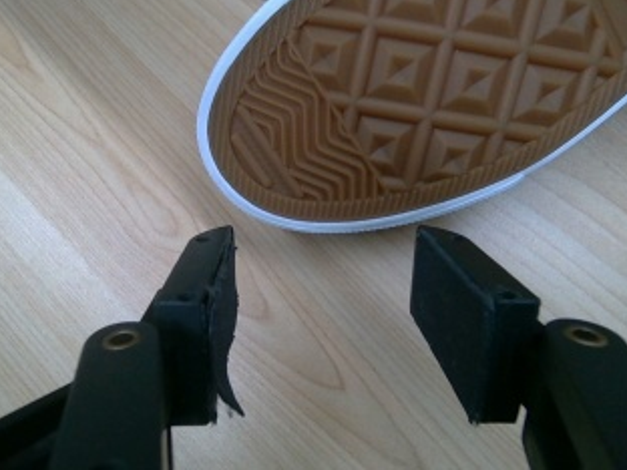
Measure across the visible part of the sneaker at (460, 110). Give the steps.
Real size: about 13.4 cm
Edges: (199, 110), (615, 110)
Size in pixels = 615 - 199 = 416 px
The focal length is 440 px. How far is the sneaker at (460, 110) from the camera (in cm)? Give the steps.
Depth = focal length * real size / size in pixels = 440 * 13.4 / 416 = 14.2 cm
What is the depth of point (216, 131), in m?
0.15
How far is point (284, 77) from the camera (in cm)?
13.9
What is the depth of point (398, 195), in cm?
14.6
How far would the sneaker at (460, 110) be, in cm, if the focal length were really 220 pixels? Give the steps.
Depth = focal length * real size / size in pixels = 220 * 13.4 / 416 = 7.1 cm
